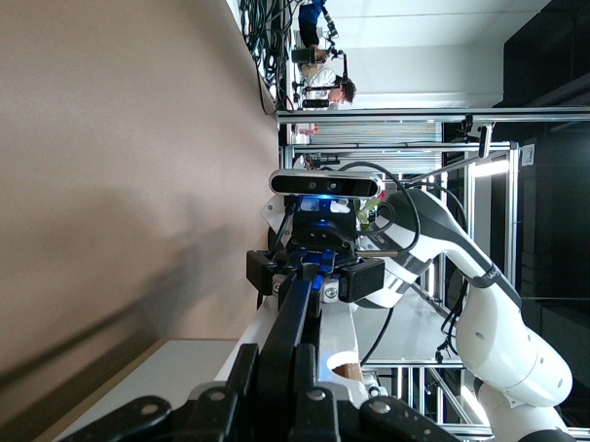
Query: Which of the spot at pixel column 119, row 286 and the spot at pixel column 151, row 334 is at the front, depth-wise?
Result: spot at pixel column 119, row 286
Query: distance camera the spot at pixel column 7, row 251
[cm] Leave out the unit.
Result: 21.9
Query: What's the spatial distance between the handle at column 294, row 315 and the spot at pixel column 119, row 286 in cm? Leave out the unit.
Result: 22.9
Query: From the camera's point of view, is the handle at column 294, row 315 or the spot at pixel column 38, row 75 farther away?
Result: spot at pixel column 38, row 75
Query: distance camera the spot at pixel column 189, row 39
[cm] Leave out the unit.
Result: 50.8
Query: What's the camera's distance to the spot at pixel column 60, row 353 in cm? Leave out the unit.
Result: 26.4
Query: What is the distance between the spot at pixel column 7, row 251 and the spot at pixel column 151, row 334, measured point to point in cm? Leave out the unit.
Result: 20.9
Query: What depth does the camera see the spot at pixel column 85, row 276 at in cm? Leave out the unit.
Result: 29.1
